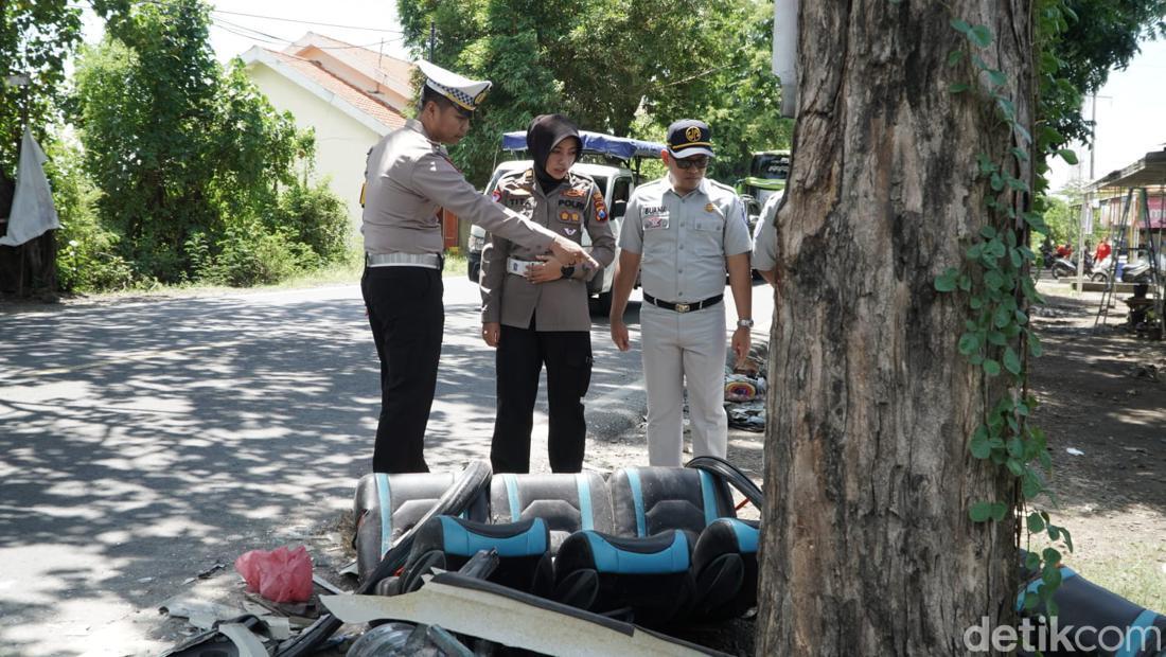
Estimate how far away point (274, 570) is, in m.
3.904
